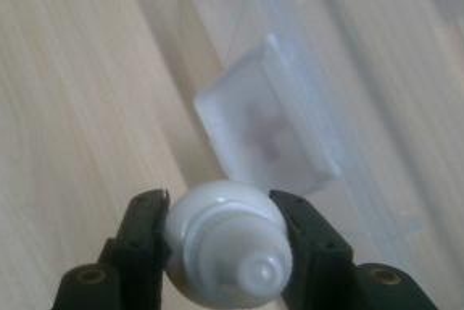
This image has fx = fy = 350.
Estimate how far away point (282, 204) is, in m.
0.099
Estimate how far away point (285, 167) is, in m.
0.163
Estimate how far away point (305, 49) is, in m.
0.240
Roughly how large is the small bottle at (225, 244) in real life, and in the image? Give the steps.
Real size ≈ 2.7 cm
Endpoints: (172, 247), (287, 242)
Size in the image = √((287 − 172)² + (247 − 242)²) = 115 px
